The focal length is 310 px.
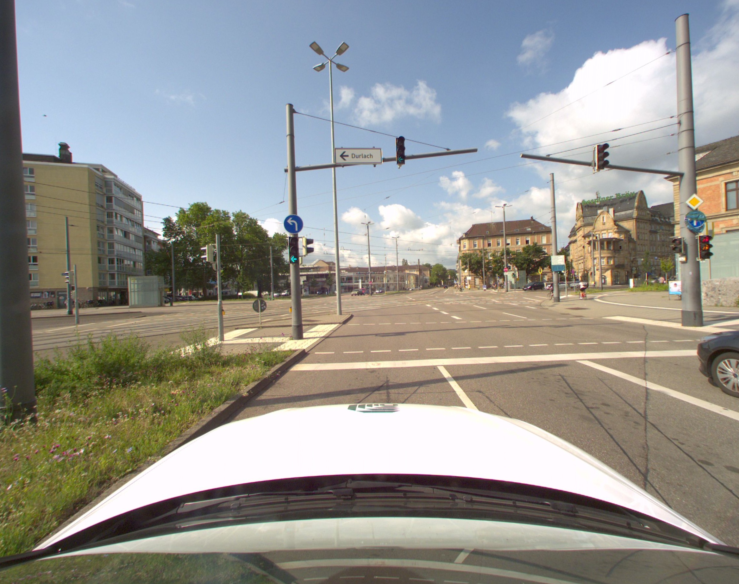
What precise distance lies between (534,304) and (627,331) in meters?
14.6

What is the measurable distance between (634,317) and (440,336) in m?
10.5

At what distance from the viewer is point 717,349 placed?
4548 mm

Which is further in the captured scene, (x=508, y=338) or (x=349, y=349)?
(x=508, y=338)

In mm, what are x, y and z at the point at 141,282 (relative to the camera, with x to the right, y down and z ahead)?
(-31019, -1264, 41655)

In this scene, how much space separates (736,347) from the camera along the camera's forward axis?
416 centimetres

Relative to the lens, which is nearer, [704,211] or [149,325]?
[149,325]

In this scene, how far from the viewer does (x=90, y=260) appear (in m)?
49.4

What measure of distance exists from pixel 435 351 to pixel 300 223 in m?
5.58

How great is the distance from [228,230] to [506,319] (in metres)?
57.4

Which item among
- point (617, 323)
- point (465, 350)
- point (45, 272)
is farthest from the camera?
point (45, 272)

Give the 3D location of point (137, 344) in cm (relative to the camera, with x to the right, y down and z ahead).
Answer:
(-446, 100, 590)

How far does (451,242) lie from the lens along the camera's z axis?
3173 cm

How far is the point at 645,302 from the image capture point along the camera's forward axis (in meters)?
19.4

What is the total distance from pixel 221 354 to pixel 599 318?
1562cm

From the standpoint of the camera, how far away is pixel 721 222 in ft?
87.1

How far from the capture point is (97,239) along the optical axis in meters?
51.3

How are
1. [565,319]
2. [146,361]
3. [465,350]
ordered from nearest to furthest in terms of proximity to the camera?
1. [146,361]
2. [465,350]
3. [565,319]

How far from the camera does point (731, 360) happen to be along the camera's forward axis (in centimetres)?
424

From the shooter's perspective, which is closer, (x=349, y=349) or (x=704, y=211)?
(x=349, y=349)

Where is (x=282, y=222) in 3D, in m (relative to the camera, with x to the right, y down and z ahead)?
(-2.60, -2.06, 9.16)

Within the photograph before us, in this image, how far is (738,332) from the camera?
4.26 meters

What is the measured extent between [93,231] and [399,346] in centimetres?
6384
